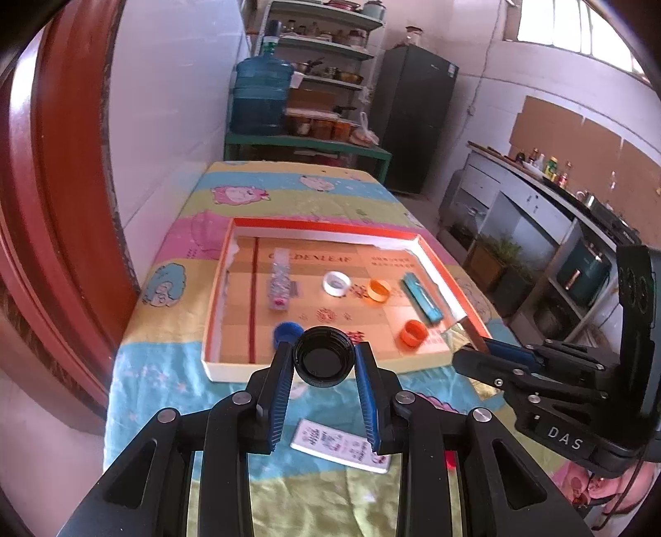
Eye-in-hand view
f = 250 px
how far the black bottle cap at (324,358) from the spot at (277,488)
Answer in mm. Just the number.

115

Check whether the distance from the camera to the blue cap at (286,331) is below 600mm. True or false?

true

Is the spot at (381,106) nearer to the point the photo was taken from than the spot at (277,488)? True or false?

false

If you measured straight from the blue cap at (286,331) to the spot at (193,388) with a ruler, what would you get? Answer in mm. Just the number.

100

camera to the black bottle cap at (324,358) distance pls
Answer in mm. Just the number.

121

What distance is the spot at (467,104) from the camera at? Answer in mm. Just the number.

1681

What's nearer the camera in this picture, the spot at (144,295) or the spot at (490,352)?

spot at (490,352)

